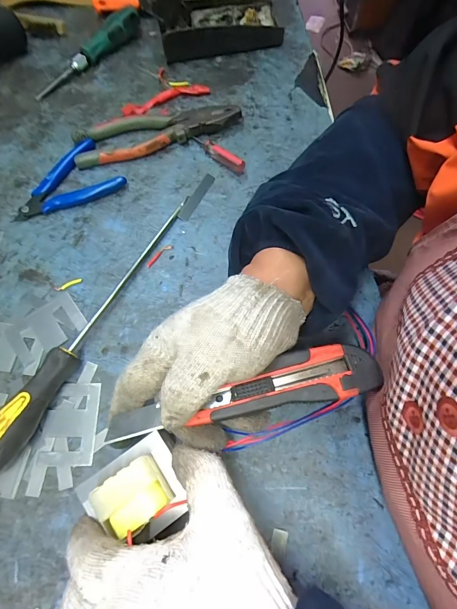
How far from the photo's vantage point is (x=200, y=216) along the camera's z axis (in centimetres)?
36.0

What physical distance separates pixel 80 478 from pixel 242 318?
0.630 ft

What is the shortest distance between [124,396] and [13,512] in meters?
0.135

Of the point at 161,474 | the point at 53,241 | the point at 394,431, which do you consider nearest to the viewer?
the point at 394,431

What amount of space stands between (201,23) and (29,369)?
1.686 feet

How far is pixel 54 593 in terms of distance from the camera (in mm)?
243

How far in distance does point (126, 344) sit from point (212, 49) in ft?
1.374

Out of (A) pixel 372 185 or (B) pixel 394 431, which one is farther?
(A) pixel 372 185

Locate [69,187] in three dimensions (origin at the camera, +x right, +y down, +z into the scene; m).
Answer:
(-0.178, -0.132, 0.377)

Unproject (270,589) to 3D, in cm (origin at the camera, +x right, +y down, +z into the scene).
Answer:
(2.2, 15.3, 18.0)

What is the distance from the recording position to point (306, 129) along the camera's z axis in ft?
1.329

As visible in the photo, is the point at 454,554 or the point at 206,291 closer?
the point at 454,554

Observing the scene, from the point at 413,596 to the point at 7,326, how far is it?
395mm

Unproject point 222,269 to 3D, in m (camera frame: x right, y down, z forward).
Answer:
(-0.006, -0.036, 0.338)

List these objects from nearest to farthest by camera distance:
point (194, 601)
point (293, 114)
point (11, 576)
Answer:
point (194, 601) → point (11, 576) → point (293, 114)

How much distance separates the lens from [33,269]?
1.114 feet

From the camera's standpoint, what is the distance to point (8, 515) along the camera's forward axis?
261mm

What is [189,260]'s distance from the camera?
34.1 centimetres

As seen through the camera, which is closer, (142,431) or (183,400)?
(183,400)

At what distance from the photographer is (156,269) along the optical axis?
13.25 inches

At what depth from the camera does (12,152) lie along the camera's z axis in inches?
15.73

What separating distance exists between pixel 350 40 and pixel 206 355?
2254 millimetres

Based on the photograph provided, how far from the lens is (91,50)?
1.464 feet
